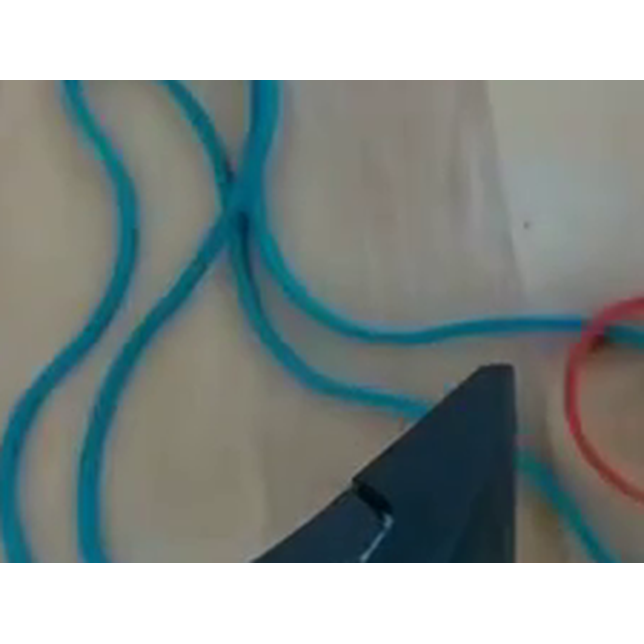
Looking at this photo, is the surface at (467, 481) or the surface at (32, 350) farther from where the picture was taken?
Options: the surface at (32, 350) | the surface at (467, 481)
the surface at (32, 350)
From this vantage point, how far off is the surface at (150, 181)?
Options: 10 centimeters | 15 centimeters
15 centimeters
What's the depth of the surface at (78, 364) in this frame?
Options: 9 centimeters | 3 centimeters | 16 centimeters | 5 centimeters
16 centimeters
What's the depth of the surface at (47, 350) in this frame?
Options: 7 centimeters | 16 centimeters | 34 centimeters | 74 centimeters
16 centimeters
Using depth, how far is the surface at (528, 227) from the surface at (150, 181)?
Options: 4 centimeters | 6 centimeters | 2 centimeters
6 centimeters
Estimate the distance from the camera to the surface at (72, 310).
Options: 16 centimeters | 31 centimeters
16 centimeters
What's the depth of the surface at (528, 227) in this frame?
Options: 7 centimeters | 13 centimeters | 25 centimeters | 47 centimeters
13 centimeters
